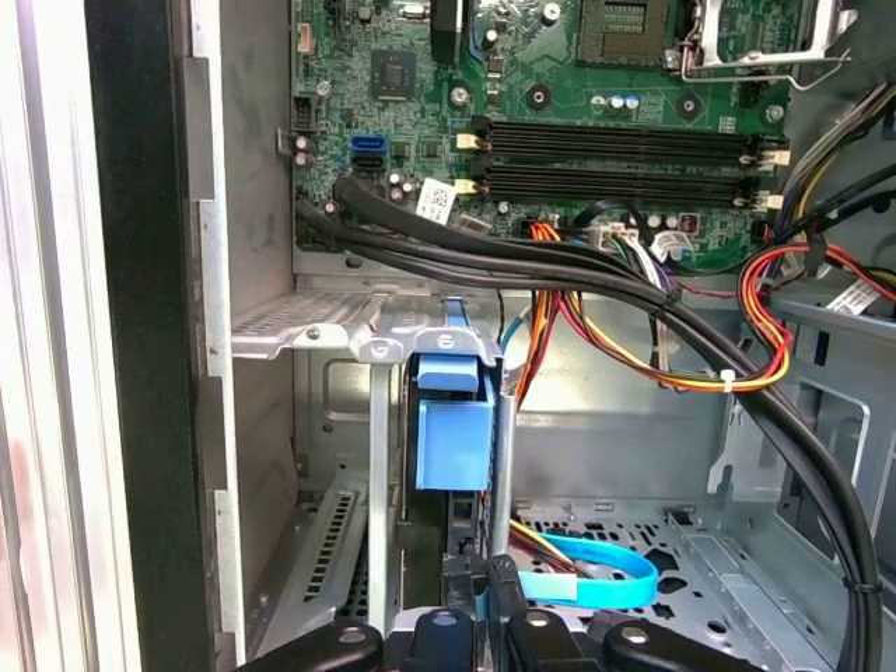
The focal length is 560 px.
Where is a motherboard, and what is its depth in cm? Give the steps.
Location: (490, 115)
Endpoints: (294, 135), (781, 135)
Size in pixels = 781 − 294 = 487 px
Physical size ≈ 24.3 cm
Depth = focal length × physical size ÷ size in pixels = 560 × 24.3 ÷ 487 = 27.9 cm
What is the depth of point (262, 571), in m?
0.236
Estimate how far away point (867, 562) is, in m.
0.195
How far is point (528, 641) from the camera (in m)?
0.099
